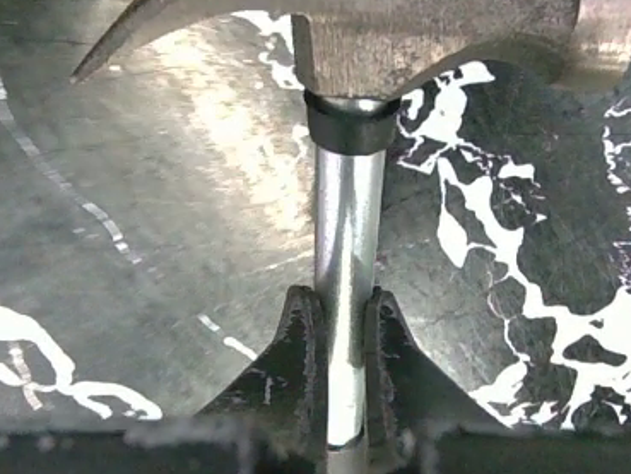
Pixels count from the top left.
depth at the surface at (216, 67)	14.2 cm.
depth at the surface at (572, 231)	15.6 cm.
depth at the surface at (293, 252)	16.8 cm.
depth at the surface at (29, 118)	15.4 cm.
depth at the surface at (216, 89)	14.5 cm.
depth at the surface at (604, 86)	10.2 cm.
